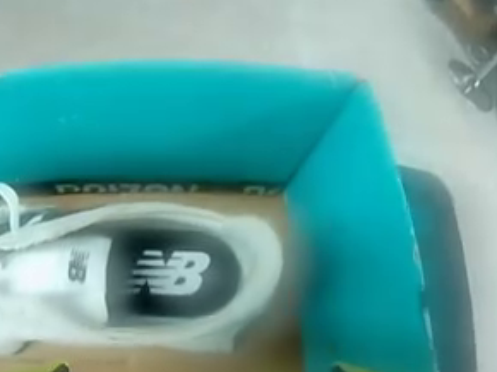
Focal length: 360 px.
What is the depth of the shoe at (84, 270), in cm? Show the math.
Actual size ≈ 7.3 cm
Edges: (76, 344), (92, 209)
Size in the image = sqrt((92 - 76)^2 + (344 - 209)^2) = 136 px
Depth = focal length * actual size / size in the image = 360 * 7.3 / 136 = 19.3 cm
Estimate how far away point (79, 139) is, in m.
0.21
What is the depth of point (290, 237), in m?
0.30
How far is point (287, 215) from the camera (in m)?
0.30
